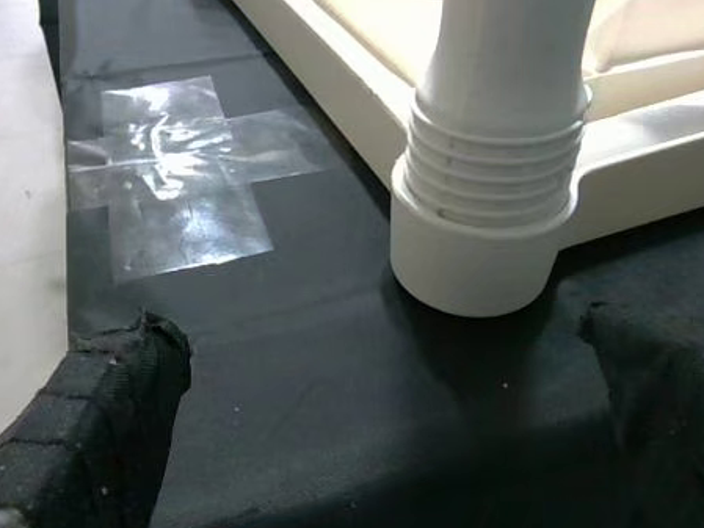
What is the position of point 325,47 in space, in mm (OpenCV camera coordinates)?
(-12, -96, 286)

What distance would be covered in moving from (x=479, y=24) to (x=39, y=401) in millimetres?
125

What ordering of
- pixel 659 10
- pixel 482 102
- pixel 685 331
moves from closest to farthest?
pixel 685 331 < pixel 482 102 < pixel 659 10

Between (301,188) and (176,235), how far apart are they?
0.054 meters

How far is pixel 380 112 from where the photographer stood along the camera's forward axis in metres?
0.245

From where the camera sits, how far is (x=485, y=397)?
18.0 centimetres

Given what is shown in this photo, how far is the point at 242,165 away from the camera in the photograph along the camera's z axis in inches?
10.57

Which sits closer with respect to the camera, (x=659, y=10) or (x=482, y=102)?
(x=482, y=102)

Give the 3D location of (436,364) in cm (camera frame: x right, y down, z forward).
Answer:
(2.5, 3.0, 18.9)

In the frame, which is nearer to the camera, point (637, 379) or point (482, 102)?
point (637, 379)

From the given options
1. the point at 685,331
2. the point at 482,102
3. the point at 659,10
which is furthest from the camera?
the point at 659,10

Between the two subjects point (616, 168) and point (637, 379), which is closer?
point (637, 379)

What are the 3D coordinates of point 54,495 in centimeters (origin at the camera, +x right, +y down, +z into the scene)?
(-2.9, 2.2, 6.1)

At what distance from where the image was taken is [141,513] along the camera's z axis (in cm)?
8.2

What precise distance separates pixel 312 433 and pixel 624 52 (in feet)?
0.838

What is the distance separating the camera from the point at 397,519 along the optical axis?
0.540ft

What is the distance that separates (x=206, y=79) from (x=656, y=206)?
22.3 cm

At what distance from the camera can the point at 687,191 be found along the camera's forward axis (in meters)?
0.228

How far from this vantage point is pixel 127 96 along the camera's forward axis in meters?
0.312

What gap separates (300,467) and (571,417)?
75 millimetres

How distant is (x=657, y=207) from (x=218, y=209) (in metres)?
0.160

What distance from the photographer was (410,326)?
0.200m

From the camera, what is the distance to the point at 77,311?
0.676 feet
